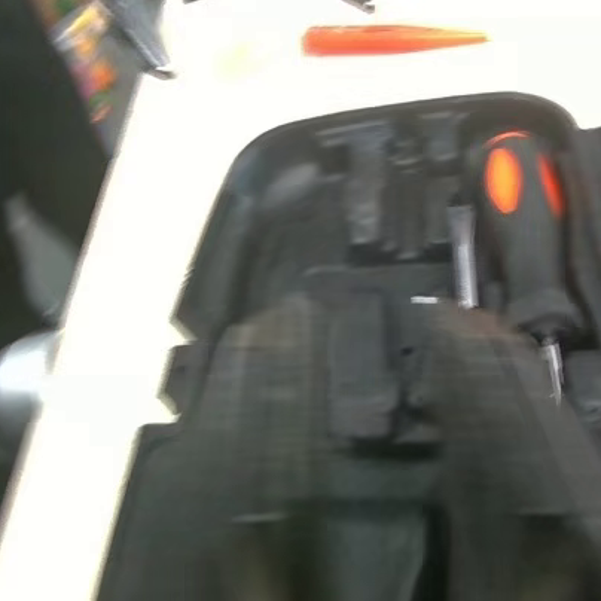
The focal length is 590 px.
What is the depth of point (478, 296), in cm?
19.2
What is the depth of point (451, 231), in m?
0.21
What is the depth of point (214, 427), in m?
0.06
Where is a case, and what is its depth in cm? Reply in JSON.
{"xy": [329, 214], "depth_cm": 24.1}
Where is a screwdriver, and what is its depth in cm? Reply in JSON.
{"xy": [524, 207], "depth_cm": 20.2}
